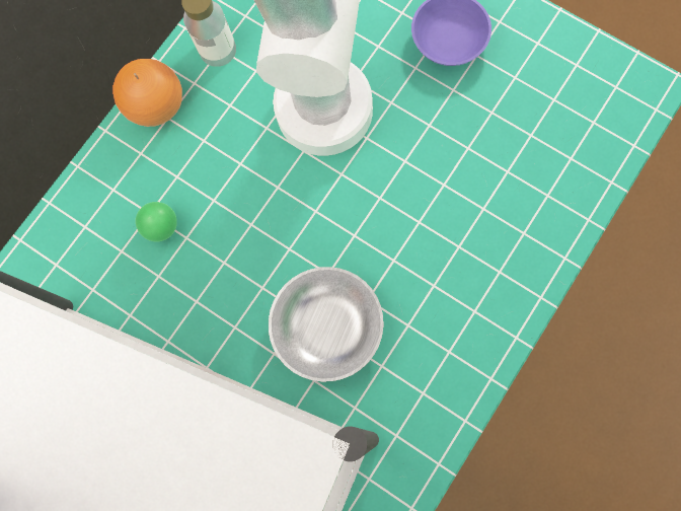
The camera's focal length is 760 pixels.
Now find how far the ball @ (156, 221) is from the bowl @ (325, 323). About 0.206 m apart.
Distance of the bottle @ (209, 31) relative to point (63, 188)? 0.239 m
At what distance from the camera does point (250, 377) appear? Its depth is about 0.793 m.
For this image, determine the depth of the bottle @ (209, 31). It's about 0.808 m away.
How far into the scene is the ball @ (156, 221), counting from the camera? Approximately 0.796 m.
Is point (150, 37) nearer the camera than the bowl @ (325, 323), or is it the reverse? It's the bowl @ (325, 323).
I'd like to know which is nearer the camera: point (225, 40) or point (143, 506). The closer one is point (143, 506).
